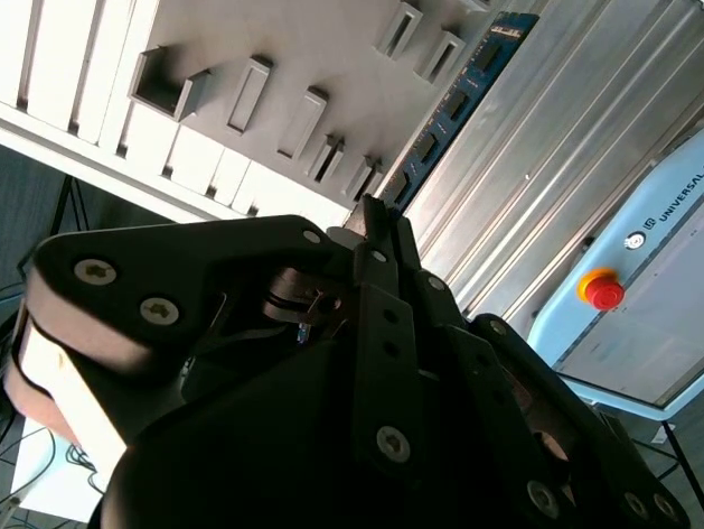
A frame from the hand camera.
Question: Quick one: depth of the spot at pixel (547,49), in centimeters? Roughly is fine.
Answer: I'd estimate 33 cm.

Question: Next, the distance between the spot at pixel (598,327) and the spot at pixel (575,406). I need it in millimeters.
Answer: The distance is about 373 mm.

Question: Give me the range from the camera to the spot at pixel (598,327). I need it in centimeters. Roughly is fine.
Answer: About 43 cm from the camera.

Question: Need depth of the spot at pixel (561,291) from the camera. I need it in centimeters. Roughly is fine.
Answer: The spot at pixel (561,291) sits about 40 cm away.

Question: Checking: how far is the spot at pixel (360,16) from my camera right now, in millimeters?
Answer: About 314 mm.

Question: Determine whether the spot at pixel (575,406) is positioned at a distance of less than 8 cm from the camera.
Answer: No

